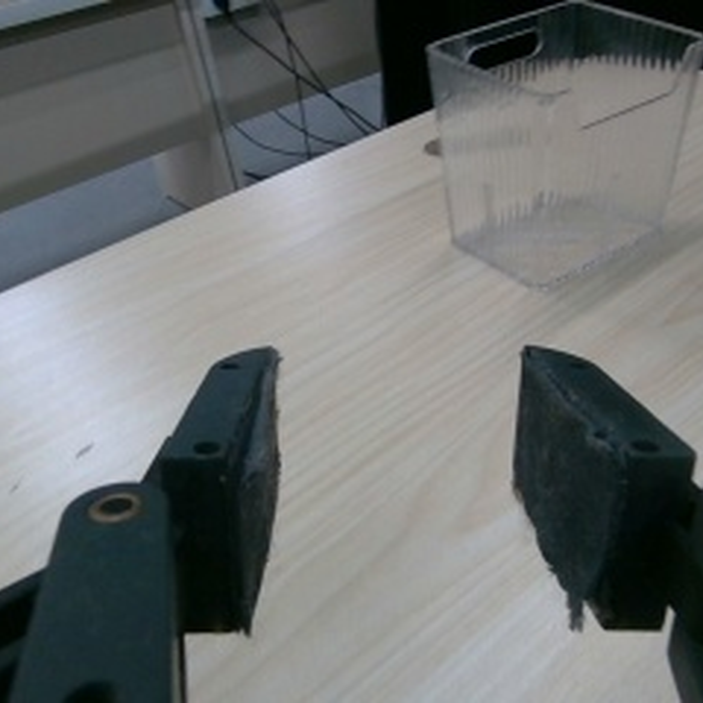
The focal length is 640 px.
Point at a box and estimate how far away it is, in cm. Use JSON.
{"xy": [566, 139], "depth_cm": 29.1}
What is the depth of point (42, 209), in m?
2.191
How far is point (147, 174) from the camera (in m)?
2.316
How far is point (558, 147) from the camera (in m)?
0.291
